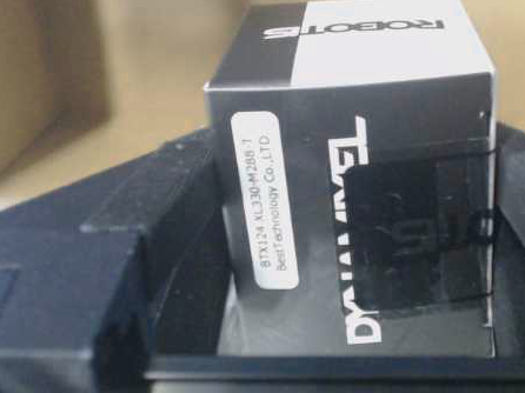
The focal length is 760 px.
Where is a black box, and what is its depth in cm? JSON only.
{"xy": [352, 107], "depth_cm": 12.6}
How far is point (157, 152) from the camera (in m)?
0.124
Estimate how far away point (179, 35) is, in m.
0.283
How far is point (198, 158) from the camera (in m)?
0.123
